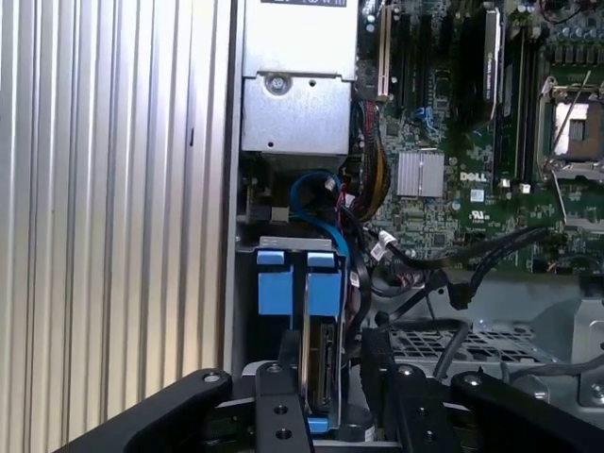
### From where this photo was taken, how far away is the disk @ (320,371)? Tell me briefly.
Its depth is about 23.8 centimetres.

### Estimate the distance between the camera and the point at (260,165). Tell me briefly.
Depth: 25.3 centimetres.

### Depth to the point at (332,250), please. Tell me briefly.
Roughly 23.1 centimetres.

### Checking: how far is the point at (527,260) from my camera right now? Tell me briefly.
Roughly 37.1 centimetres.

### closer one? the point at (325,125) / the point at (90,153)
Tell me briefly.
That would be the point at (325,125).

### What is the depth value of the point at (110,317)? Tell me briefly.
The depth is 38.5 centimetres.

